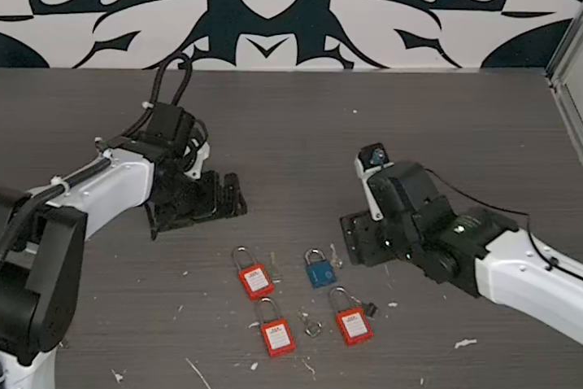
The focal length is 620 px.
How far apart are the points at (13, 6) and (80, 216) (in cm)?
74.5
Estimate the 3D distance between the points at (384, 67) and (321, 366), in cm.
66.4
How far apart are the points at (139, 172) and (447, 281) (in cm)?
35.2
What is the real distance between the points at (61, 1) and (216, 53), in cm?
32.0
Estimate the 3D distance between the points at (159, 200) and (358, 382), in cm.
37.6
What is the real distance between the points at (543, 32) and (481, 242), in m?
0.78
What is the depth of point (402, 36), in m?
1.24
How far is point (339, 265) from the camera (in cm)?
96.7
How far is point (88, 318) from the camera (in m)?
0.92
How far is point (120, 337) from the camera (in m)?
0.90
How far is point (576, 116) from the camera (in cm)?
124.0
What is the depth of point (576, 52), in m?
1.22
